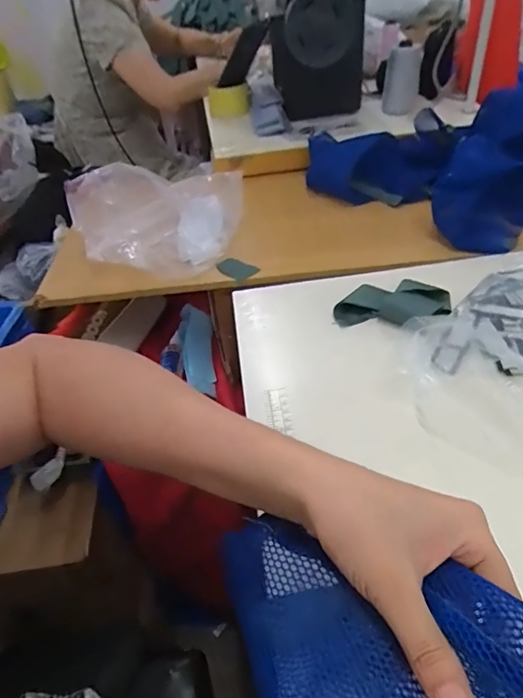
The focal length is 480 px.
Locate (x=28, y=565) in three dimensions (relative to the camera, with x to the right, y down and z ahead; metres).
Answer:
(-0.285, 0.267, 0.576)

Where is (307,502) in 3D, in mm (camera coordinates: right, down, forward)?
(24, 79, 239)

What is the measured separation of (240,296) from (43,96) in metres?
1.764

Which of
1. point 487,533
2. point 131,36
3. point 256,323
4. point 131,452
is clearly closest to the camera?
point 487,533

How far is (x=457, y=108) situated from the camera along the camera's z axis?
3.161 ft

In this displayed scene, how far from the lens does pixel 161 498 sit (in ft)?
2.054

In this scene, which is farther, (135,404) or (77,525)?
(77,525)

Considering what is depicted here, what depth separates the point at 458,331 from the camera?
1.546ft

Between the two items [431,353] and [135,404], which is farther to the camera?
[431,353]

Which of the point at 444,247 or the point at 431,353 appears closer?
the point at 431,353

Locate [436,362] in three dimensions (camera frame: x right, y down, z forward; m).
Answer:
(0.167, 0.015, 0.456)

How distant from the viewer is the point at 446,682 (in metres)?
0.196

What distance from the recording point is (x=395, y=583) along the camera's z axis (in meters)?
0.219

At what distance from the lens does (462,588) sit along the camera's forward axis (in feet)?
0.725

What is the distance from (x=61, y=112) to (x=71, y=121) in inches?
1.19

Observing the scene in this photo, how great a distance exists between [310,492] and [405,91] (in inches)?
37.64

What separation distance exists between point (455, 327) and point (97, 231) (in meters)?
0.433

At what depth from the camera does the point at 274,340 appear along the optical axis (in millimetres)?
521

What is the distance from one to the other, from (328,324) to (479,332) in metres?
0.152

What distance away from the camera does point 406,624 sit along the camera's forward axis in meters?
0.213

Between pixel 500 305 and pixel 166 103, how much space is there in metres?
0.980

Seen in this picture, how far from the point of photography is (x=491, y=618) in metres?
0.209

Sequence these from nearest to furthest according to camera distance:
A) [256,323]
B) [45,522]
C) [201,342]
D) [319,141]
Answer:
[256,323]
[45,522]
[201,342]
[319,141]
